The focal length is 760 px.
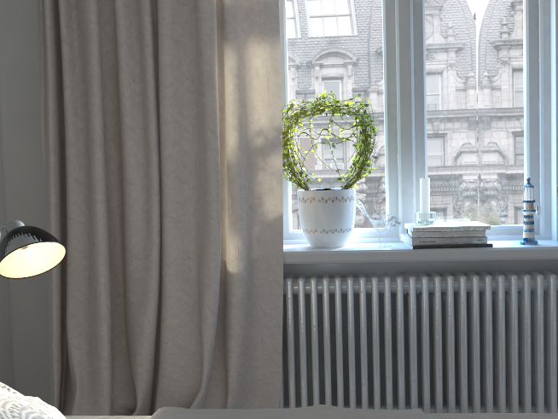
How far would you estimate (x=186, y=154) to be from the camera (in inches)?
102

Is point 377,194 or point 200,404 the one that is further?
point 377,194

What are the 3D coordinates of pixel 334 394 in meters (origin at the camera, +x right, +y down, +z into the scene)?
(0.21, 0.70, 2.84)

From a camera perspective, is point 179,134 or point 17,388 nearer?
point 179,134

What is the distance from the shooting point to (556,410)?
8.65 feet

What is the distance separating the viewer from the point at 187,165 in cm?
260

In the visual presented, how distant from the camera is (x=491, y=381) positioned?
265 centimetres

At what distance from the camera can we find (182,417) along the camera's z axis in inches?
56.7

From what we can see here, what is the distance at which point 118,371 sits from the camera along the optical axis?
265 cm

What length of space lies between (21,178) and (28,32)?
0.56 m

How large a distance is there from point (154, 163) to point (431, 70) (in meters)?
1.11

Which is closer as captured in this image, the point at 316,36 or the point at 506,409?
the point at 506,409

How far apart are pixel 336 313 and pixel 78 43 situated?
4.28 ft

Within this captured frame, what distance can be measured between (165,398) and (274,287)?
0.53 m

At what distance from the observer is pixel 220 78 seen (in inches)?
104

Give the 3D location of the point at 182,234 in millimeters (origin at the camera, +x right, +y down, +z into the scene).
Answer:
(-332, 85, 2586)

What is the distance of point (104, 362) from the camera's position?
2.54 meters

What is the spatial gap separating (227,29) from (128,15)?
0.35m

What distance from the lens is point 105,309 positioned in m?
2.54

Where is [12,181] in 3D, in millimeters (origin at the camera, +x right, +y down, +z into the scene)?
(-1028, -108, 2897)

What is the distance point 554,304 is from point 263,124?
46.3 inches
